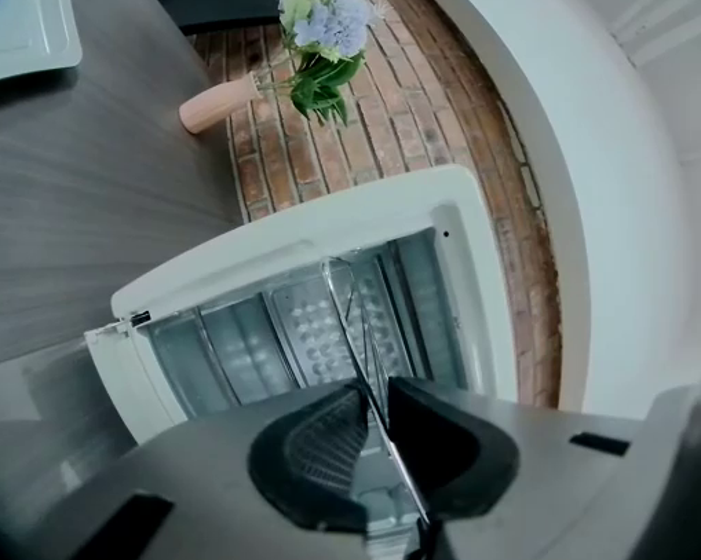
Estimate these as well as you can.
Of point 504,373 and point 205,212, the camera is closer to point 504,373.
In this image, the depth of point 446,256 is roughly 4.0 inches.
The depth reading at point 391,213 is 3.8 inches.
